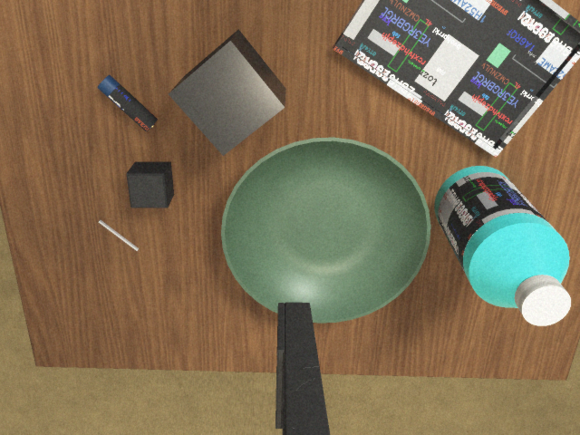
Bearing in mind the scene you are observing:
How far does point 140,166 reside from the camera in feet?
1.514

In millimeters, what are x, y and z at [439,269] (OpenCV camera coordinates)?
(138, 48, 517)

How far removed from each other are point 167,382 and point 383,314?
1230 millimetres

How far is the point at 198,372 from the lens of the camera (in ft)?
5.250

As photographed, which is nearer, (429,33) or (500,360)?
(429,33)

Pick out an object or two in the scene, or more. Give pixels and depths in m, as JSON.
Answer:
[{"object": "bowl", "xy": [326, 228], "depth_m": 0.495}, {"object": "block", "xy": [230, 93], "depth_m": 0.389}, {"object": "tray", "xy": [466, 58], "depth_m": 0.430}, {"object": "bottle", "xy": [504, 244], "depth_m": 0.371}, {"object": "battery", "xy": [127, 102], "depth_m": 0.437}, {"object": "cube", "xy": [150, 184], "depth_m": 0.449}]

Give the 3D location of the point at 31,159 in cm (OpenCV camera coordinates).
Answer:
(-22.0, -5.0, 47.3)

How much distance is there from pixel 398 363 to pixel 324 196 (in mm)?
204

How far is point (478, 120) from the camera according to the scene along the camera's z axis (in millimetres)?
452

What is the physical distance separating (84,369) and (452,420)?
43.10 inches

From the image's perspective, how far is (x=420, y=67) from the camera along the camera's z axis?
434mm

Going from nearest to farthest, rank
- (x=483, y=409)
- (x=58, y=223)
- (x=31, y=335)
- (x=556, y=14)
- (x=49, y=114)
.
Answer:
(x=556, y=14), (x=49, y=114), (x=58, y=223), (x=31, y=335), (x=483, y=409)

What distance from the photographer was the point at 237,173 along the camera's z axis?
47.7cm

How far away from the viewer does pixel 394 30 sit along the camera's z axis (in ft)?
1.384

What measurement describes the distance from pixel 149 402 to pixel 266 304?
4.306 ft

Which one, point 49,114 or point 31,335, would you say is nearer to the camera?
point 49,114

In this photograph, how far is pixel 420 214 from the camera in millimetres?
459

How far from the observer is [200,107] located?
1.290 ft
